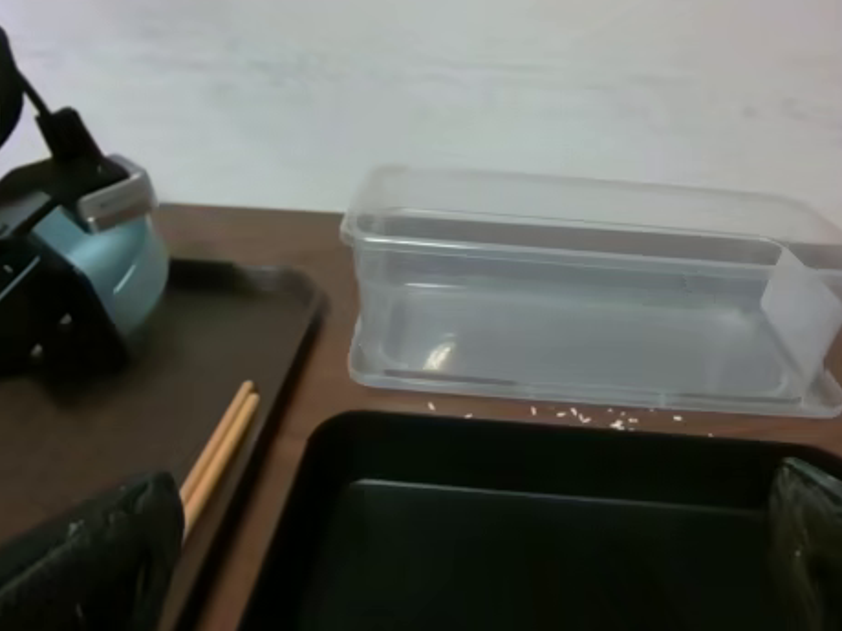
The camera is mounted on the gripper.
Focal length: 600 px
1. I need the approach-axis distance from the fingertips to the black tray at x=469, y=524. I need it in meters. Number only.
0.149
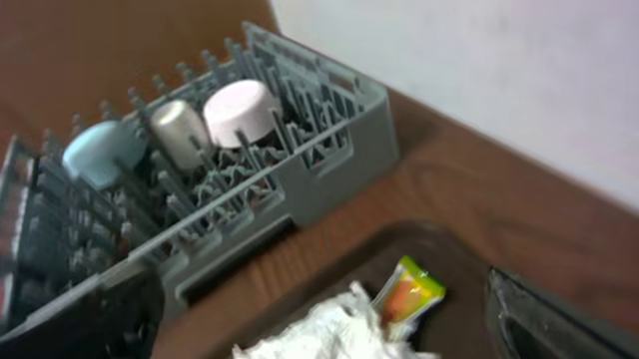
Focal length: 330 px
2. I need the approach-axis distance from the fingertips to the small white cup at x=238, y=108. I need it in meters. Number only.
0.372
